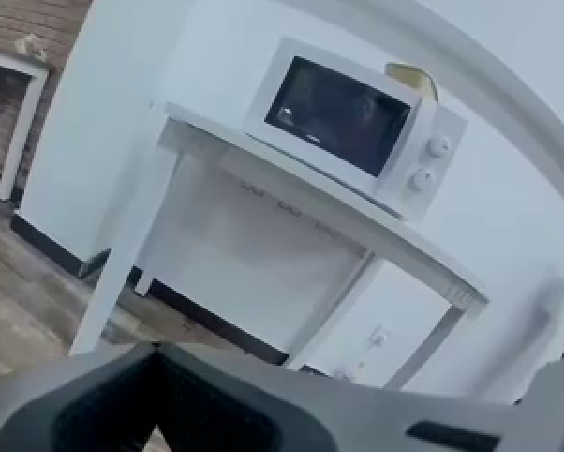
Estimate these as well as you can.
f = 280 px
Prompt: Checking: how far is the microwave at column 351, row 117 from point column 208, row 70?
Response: 65.8 cm

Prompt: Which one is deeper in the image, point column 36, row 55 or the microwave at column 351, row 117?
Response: point column 36, row 55

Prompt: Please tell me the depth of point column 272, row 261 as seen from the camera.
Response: 115.5 cm

